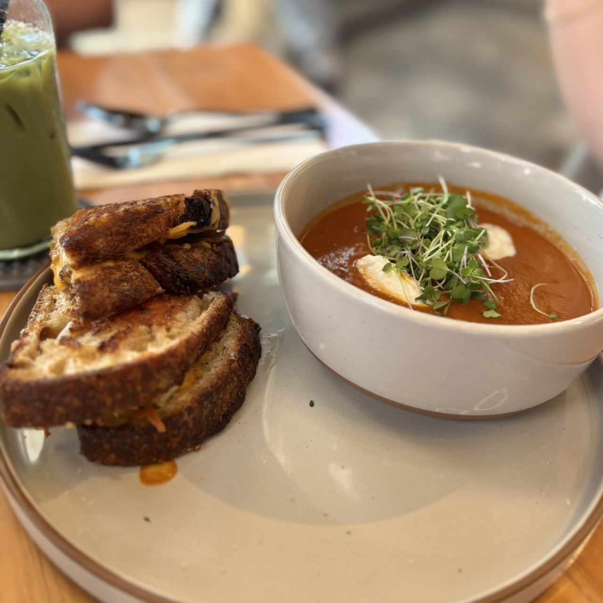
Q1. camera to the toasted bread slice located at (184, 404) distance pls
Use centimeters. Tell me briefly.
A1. 36.7 centimeters or so.

